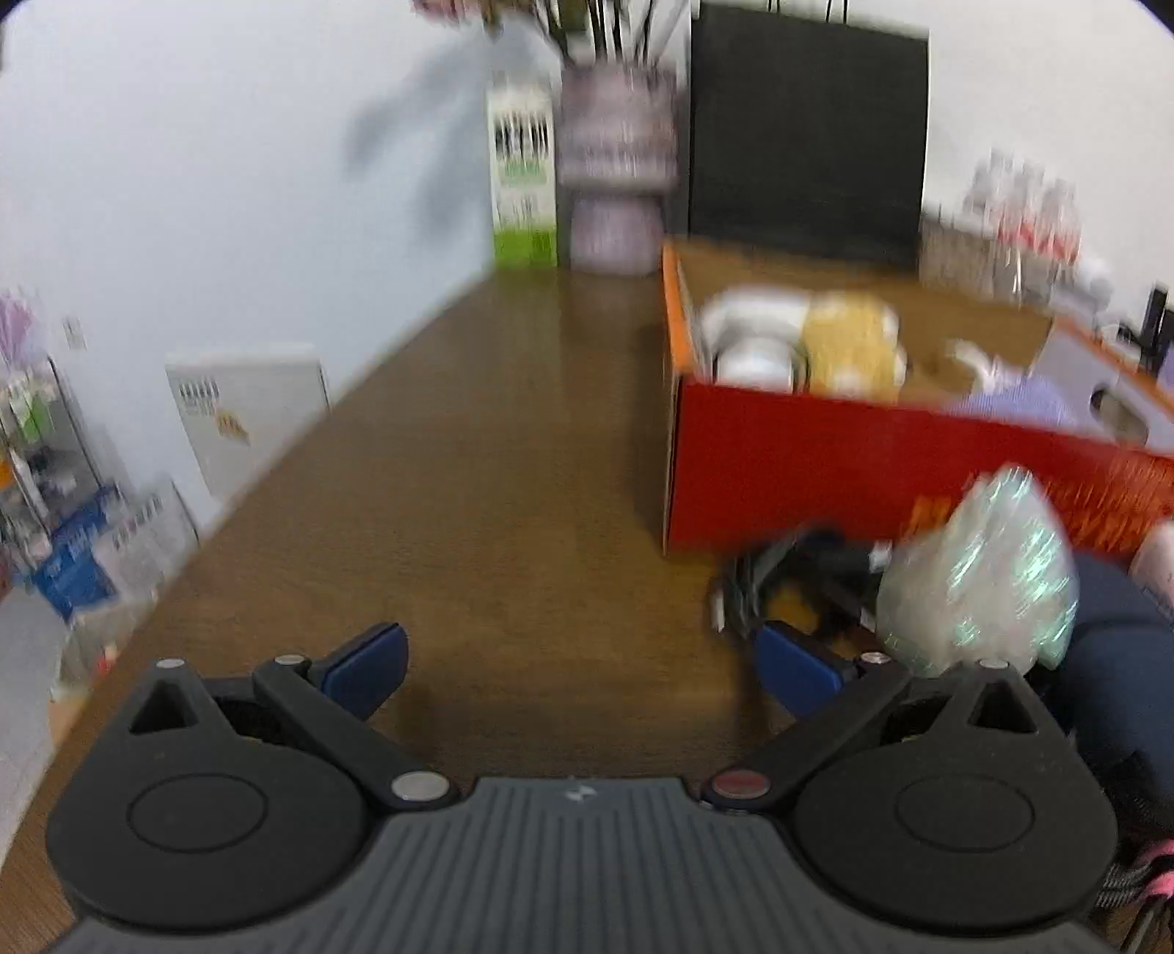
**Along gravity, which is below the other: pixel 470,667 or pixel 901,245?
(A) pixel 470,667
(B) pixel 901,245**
A

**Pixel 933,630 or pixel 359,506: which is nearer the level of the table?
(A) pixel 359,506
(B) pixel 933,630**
A

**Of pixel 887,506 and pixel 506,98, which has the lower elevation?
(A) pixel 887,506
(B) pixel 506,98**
A

